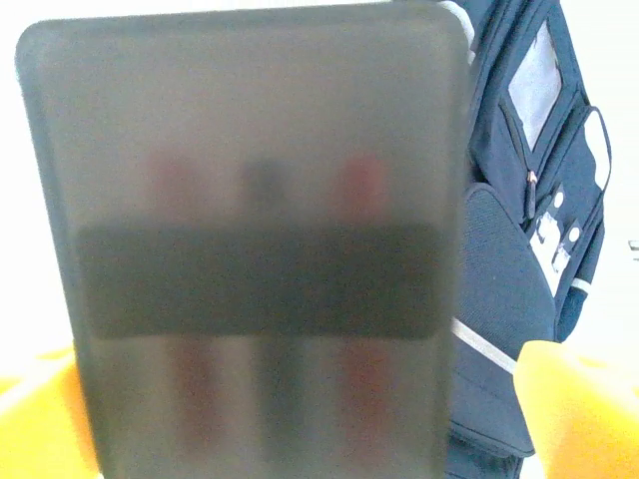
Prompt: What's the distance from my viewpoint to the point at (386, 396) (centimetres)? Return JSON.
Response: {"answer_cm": 7.6}

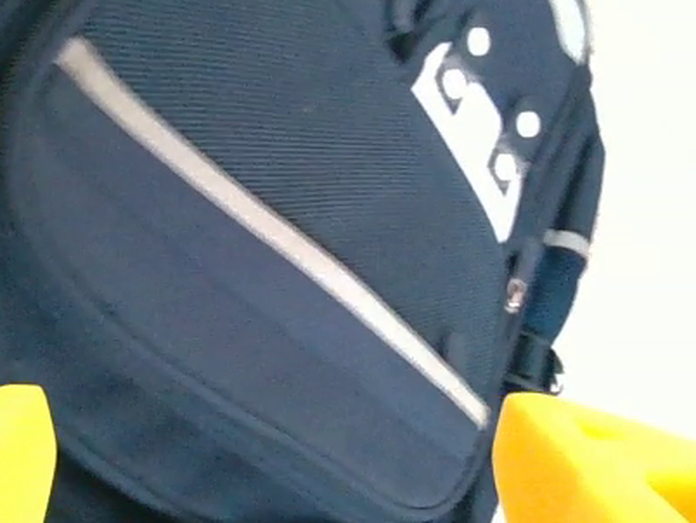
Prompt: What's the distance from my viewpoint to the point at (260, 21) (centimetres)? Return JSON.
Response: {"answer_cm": 22.8}

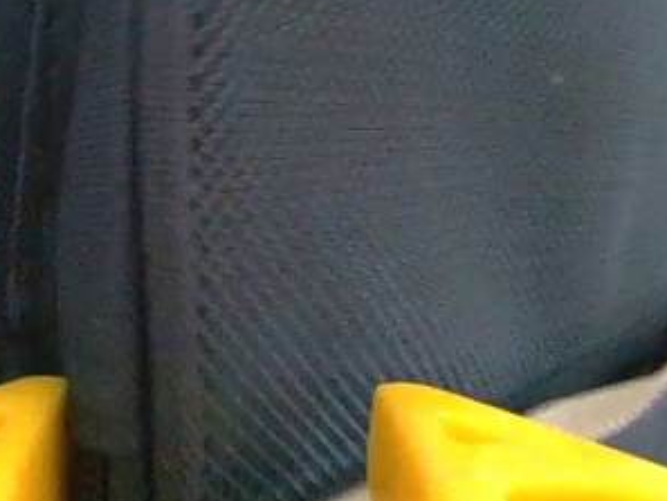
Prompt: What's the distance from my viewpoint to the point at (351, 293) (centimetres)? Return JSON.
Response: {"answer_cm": 10.9}

